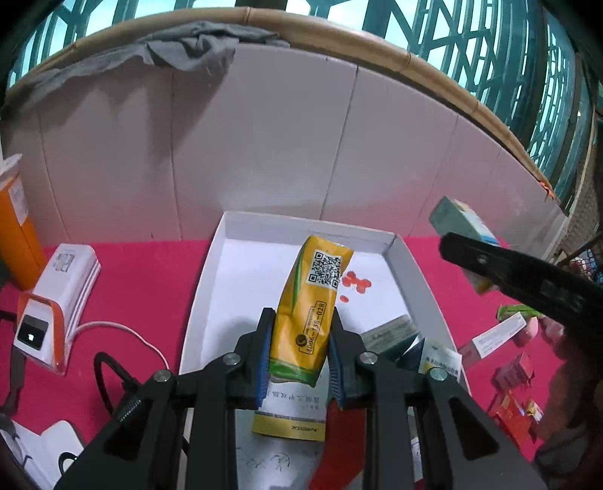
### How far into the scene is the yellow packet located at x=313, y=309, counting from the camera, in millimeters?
Somewhere near 102 millimeters.

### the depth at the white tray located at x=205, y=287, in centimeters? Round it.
Its depth is about 21 centimeters.

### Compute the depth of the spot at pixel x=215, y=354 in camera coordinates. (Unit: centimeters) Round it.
The depth is 19 centimeters.

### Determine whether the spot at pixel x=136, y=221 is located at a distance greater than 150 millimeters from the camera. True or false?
True

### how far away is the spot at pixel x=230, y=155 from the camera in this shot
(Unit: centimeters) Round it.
Estimated at 24 centimeters.

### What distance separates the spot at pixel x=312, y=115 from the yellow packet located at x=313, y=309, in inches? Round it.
Somewhere around 9 inches.

